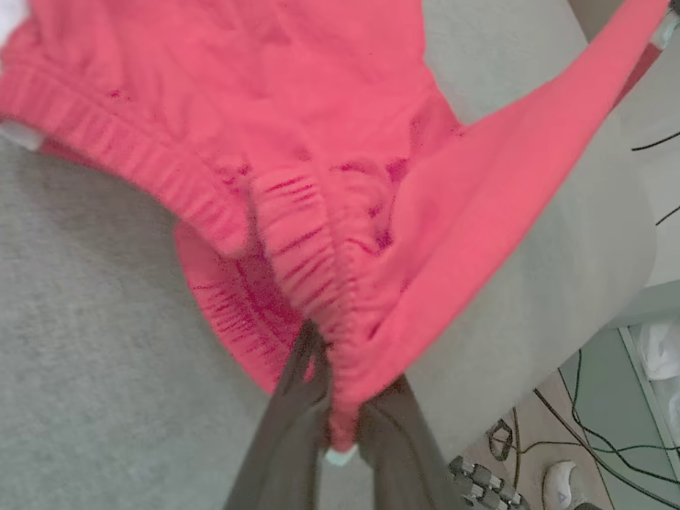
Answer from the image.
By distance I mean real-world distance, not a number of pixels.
How far is point column 98, row 274 to point column 7, row 203? Round it. Reply in plain English. -> Approximately 3 cm.
Point column 45, row 355 or point column 552, row 248, which one's closer? Reply in plain English. -> Point column 45, row 355 is nearer.
Along the viewing direction, how far away is point column 53, row 351? Round it. Reply in plain English. -> Approximately 14 cm.
Kindly provide the distance between point column 552, row 248 and point column 53, row 351. Round it. Reply in plain English. -> It comes to 36 cm.
Point column 23, row 426: less than 6 cm from camera? -> Nope
